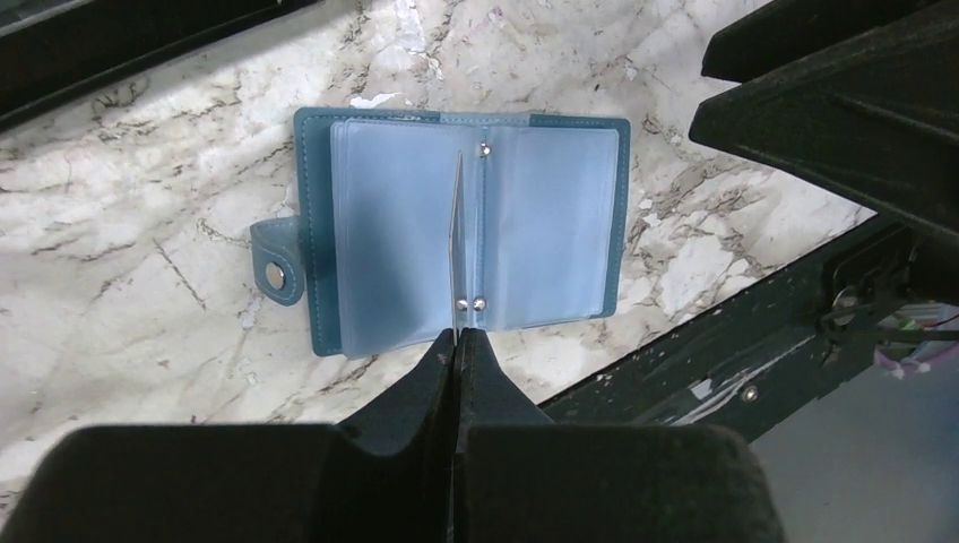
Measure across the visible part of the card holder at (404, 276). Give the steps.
Actual span ~ 17.7 cm
Edges: (251, 230), (622, 241)
Span in the image = sqrt((622 - 251)**2 + (241 - 230)**2) = 371 px
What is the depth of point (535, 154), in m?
0.226
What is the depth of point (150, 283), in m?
0.184
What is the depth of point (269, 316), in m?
0.204
